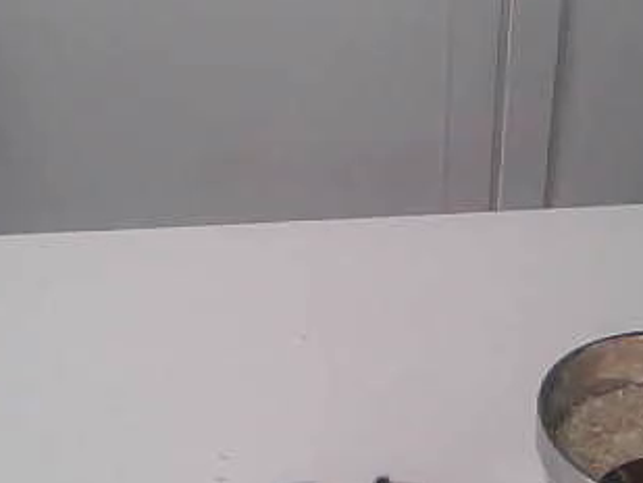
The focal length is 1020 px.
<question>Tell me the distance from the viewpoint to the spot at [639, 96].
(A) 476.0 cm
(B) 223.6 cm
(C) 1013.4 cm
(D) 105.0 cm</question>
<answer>D</answer>
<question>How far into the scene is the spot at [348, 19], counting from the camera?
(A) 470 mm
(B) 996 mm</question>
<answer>B</answer>
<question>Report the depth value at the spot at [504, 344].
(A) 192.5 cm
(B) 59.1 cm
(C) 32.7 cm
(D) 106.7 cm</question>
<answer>B</answer>
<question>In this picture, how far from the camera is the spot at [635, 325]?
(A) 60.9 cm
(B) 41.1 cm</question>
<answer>A</answer>
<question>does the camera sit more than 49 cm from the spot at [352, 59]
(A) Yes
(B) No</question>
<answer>A</answer>
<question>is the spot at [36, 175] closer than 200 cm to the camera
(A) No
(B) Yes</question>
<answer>B</answer>
